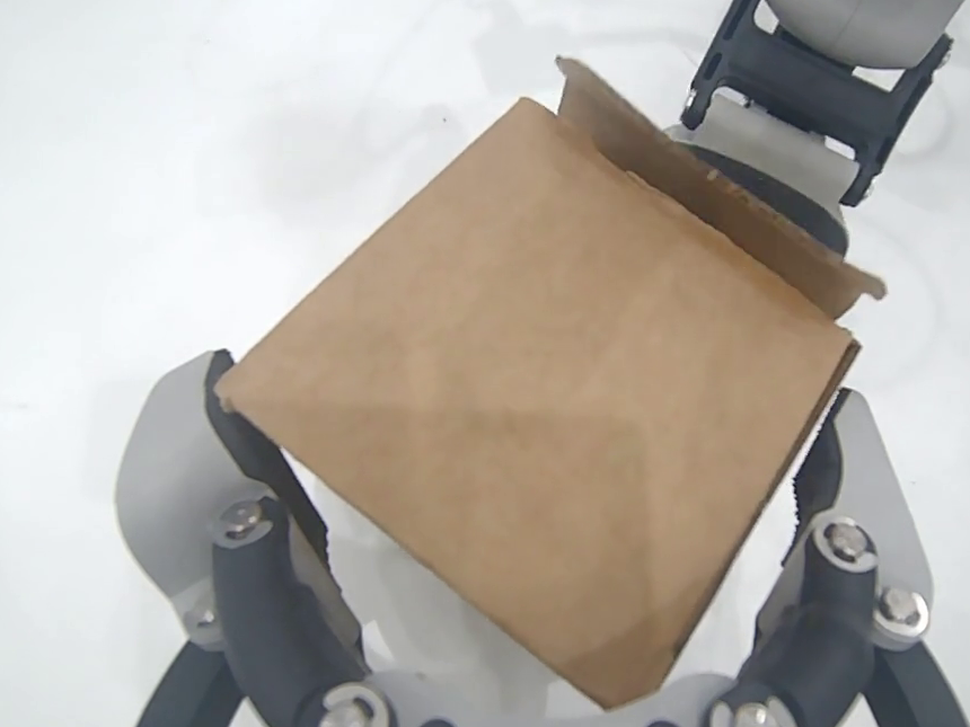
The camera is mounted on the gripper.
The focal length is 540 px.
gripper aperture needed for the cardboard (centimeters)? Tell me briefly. Approximately 8.2 cm.
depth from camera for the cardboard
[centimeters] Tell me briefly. Looks like 9.2 cm.
